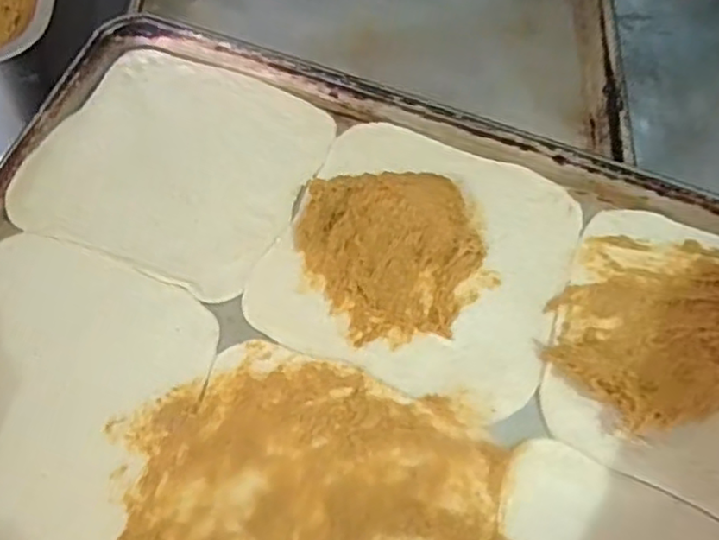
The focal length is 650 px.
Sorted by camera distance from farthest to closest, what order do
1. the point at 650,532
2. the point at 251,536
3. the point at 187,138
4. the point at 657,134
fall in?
the point at 657,134 → the point at 187,138 → the point at 650,532 → the point at 251,536

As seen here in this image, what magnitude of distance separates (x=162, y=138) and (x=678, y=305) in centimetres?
37.5

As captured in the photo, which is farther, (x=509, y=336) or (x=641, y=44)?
(x=641, y=44)

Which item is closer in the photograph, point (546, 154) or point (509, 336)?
point (509, 336)

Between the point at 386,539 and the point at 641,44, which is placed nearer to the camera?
the point at 386,539

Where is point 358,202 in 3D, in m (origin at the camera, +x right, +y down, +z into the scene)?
(-0.004, -0.045, 0.457)

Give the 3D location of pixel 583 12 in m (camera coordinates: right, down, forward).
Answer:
(0.191, -0.227, 0.638)

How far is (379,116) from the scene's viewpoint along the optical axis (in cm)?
51.1

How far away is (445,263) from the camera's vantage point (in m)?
0.458

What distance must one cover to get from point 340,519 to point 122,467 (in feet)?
0.437

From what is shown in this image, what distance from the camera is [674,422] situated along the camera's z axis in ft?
1.397

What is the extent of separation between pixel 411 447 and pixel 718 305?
0.740ft

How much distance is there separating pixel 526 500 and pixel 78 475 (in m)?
0.266

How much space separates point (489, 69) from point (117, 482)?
0.443 metres

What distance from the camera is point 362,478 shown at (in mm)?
390

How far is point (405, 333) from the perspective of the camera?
1.422 feet

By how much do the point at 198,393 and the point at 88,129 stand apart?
0.227 metres

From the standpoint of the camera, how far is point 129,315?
0.413 metres

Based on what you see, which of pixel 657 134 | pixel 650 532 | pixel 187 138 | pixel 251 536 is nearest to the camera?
pixel 251 536

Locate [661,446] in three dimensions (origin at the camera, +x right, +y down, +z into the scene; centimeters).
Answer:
(17.4, 10.6, 42.5)

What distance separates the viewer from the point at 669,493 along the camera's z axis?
16.30 inches

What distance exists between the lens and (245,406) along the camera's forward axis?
0.398 meters

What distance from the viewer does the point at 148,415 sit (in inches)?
15.25
